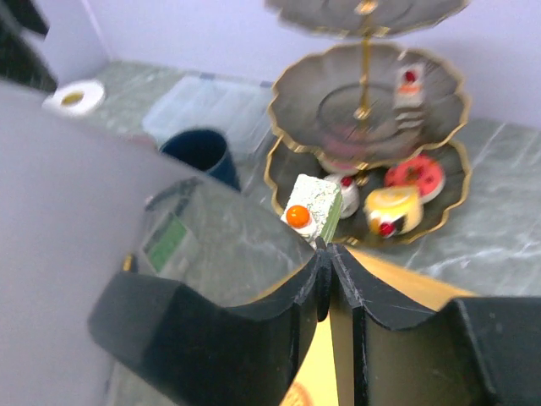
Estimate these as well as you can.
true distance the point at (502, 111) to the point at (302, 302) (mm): 547
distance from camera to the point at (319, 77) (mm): 429
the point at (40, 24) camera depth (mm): 337
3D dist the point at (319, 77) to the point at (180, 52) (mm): 417
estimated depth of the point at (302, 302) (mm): 92
